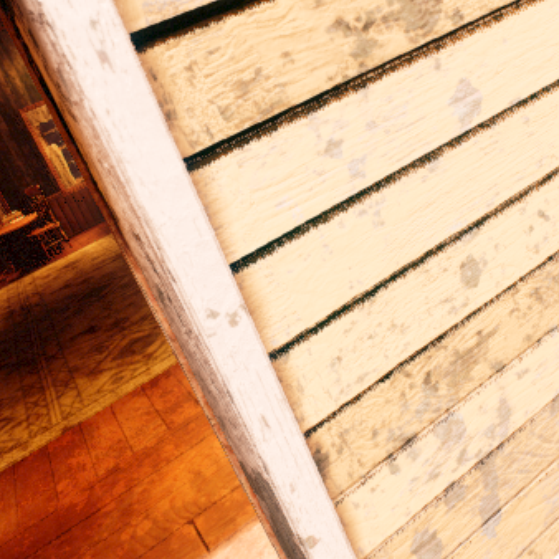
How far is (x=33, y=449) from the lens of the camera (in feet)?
11.7

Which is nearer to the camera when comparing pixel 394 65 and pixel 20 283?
pixel 394 65

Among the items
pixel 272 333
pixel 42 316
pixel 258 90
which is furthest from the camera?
pixel 42 316

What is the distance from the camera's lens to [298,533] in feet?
3.55

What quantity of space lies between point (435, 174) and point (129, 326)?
4124 mm

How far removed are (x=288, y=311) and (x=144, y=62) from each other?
1.78 feet

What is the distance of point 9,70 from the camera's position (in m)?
9.11

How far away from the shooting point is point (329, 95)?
1.05 meters

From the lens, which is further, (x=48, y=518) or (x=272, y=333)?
(x=48, y=518)

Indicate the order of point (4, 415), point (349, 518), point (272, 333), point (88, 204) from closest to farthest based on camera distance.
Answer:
1. point (272, 333)
2. point (349, 518)
3. point (4, 415)
4. point (88, 204)

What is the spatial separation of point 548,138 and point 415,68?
46 cm

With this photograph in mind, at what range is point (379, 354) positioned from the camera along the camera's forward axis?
124 centimetres

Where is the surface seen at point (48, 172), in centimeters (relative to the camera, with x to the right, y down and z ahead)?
(-440, -204, 976)

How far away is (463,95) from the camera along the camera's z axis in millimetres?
1207

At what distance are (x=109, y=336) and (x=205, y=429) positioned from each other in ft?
6.79

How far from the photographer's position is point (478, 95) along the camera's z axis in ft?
4.02

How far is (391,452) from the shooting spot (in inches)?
51.6

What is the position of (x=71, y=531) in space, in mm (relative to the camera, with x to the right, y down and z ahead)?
(-1108, 1336, 2761)

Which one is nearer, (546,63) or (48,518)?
(546,63)

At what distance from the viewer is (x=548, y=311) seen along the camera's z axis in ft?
4.94

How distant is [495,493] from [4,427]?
370cm

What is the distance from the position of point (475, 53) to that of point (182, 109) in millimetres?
709

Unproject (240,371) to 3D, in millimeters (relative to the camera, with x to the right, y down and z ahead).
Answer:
(-71, 161, 932)
